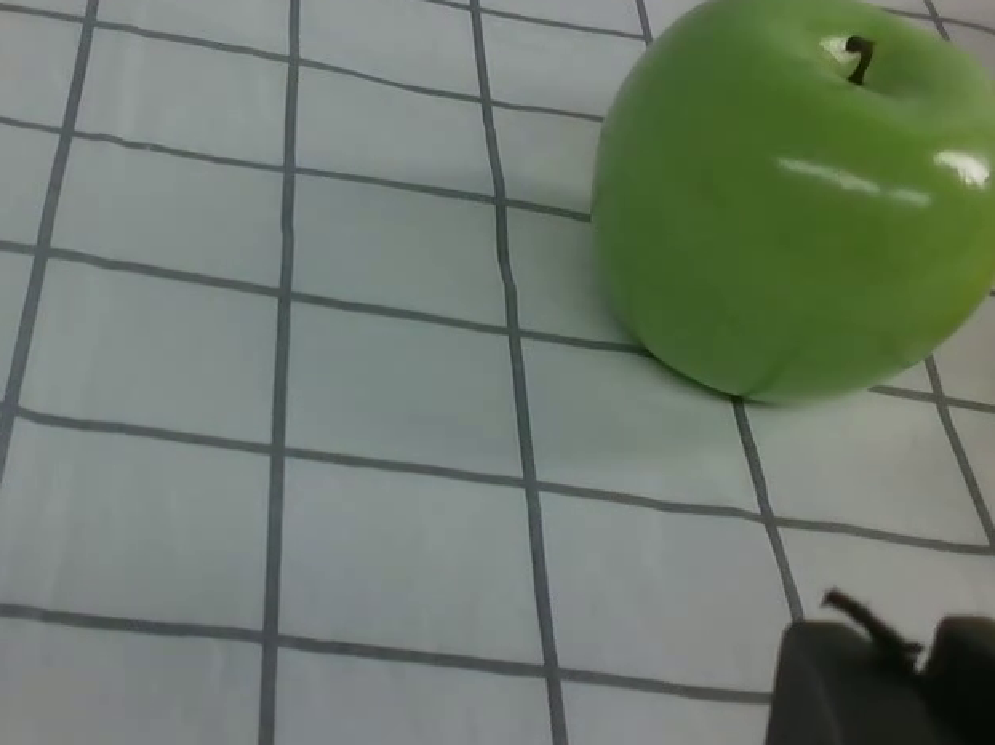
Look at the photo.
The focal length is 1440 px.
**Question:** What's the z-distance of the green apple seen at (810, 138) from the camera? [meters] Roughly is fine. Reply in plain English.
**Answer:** The green apple seen at (810, 138) lies at roughly 0.25 m from the camera.

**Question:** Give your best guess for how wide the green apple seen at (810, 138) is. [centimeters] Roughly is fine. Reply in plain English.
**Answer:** The green apple seen at (810, 138) is approximately 8 cm in width.

